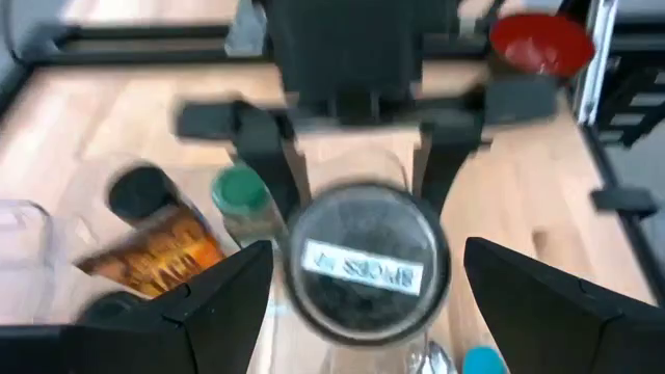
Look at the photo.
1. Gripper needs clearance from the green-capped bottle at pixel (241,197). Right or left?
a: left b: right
b
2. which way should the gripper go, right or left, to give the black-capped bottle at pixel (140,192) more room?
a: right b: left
a
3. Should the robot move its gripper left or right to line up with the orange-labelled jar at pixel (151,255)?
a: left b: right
a
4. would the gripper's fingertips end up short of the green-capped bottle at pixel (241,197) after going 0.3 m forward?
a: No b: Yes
a
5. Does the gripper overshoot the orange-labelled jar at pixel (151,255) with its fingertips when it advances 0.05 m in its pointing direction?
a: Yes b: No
b
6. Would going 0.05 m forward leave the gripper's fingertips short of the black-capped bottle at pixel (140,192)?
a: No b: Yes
b
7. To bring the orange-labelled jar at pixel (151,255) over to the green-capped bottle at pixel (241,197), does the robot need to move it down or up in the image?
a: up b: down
a
